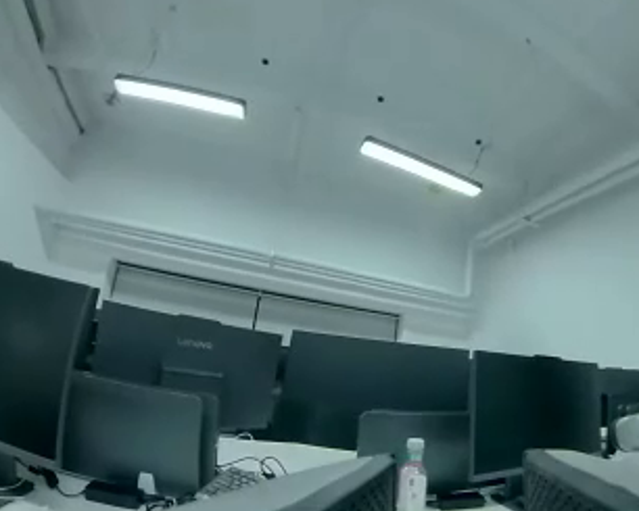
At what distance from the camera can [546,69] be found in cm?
187.3

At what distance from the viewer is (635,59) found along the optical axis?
1335 mm

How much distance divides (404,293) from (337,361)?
277.5 cm

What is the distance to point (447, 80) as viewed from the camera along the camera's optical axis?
7.833 feet

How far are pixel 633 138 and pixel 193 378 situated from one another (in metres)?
3.53

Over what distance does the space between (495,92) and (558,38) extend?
72.4cm

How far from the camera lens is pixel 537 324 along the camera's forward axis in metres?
2.55

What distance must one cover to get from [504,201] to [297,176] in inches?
100.73

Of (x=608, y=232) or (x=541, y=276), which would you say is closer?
(x=608, y=232)

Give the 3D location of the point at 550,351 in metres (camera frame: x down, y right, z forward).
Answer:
(0.893, 2.092, 2.293)

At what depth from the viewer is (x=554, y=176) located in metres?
2.76

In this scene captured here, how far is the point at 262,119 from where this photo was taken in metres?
3.46

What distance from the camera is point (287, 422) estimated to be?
3.243 ft

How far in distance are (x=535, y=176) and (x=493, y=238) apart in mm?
940

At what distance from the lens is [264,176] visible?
3.97 m

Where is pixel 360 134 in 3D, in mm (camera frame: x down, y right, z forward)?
(-1264, 364, 3294)

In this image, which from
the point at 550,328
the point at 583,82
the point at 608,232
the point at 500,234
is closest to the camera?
the point at 583,82

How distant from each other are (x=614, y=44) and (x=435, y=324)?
3563 mm

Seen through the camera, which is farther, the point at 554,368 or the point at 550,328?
the point at 550,328

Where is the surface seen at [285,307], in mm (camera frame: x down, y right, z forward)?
(628, -432, 4039)

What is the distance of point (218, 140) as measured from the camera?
12.914 feet

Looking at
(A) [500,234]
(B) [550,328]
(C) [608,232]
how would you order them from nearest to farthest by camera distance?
(C) [608,232], (B) [550,328], (A) [500,234]
